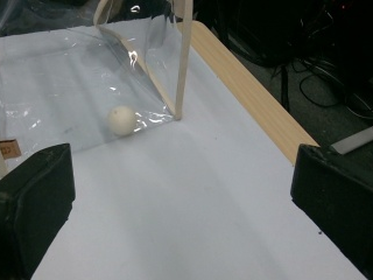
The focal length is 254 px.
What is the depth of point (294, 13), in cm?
129.7
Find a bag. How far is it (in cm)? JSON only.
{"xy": [72, 75], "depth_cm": 40.5}
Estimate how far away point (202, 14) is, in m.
1.422
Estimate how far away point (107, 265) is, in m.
0.259
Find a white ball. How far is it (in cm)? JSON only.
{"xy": [122, 120], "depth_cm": 33.3}
